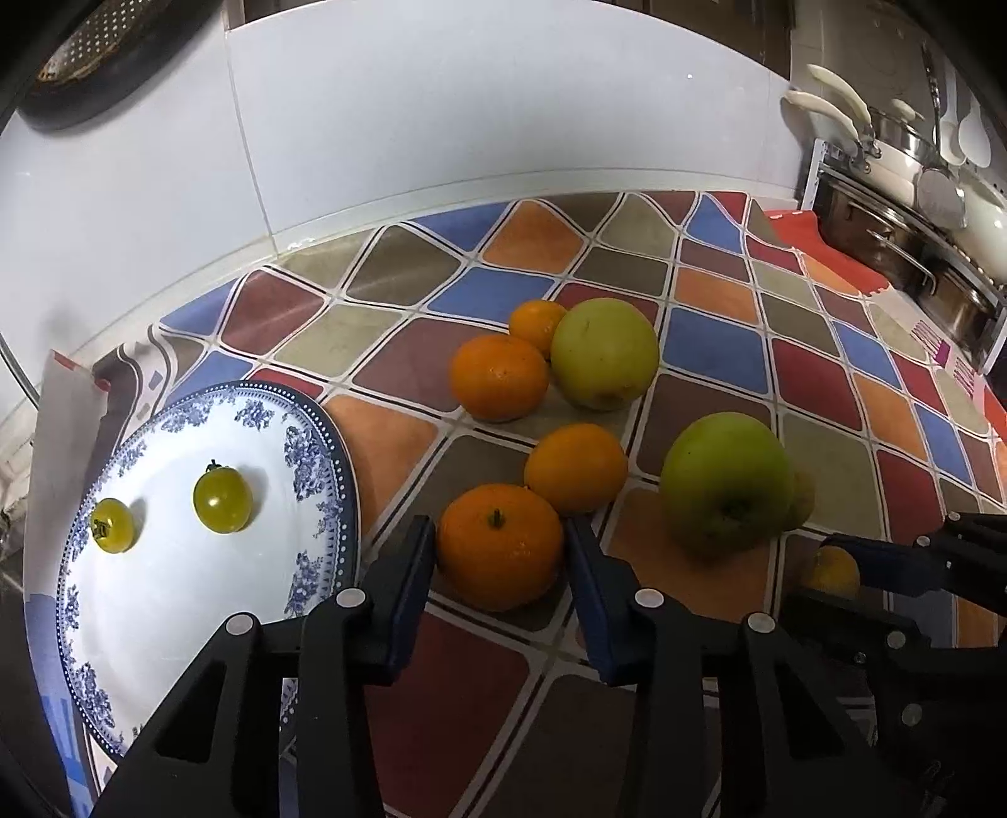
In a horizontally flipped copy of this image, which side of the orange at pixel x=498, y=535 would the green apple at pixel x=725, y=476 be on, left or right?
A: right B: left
B: left
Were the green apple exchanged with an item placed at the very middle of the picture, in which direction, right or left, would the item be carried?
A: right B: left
A: right
